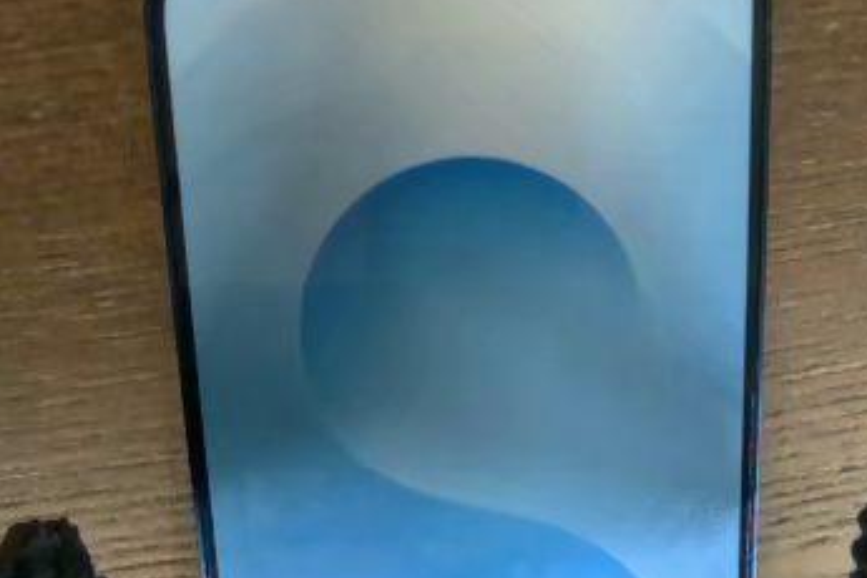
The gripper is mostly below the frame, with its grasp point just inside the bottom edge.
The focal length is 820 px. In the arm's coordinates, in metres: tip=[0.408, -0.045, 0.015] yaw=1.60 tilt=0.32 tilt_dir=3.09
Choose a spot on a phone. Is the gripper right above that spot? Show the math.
Phone: at (461, 99)
Spot straight below the gripper: (471, 511)
Error right in the picture ≈ -0.001 m
Error up in the picture ≈ 0.054 m
Picture right, in the arm's axes = (cos(yaw), sin(yaw)) = (cos(1.60), sin(1.60)) = (-0.029, 1.000)
Picture up, in the arm's axes = (-sin(yaw), cos(yaw)) = (-1.000, -0.029)
Move = error right × picture right + error up × picture up = -0.001 × (-0.029, 1.000) + 0.054 × (-1.000, -0.029) = (-0.054, -0.003) m
Goal = tip + move = (0.408, -0.045) + (-0.054, -0.003) = (0.354, -0.048) m
Distance to move = √((-0.054)² + (-0.003)²) = 0.054 m
Lined up (within 0.02 m)? 0.054 ≥ 0.02, so no
